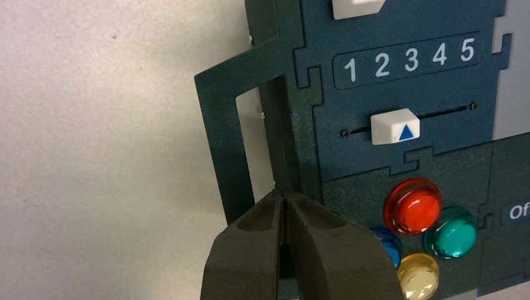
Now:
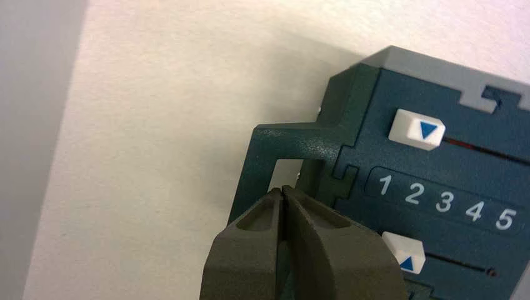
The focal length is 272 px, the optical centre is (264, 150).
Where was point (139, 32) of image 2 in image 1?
out of view
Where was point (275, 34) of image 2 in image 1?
out of view
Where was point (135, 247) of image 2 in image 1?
out of view
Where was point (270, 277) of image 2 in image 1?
on the gripper
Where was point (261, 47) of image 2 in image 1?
out of view
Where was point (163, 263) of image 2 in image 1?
out of view
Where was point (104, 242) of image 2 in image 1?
out of view
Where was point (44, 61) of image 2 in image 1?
out of view
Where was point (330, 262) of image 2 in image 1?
on the gripper
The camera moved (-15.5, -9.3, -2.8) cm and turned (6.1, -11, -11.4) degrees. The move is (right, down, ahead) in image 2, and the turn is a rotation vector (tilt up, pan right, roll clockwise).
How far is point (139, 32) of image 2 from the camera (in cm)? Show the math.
In image 1: out of view, so can't triangulate
Depth ≈ 20.8 cm
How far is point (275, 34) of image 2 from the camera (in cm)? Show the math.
In image 1: out of view, so can't triangulate
Depth ≈ 20.4 cm
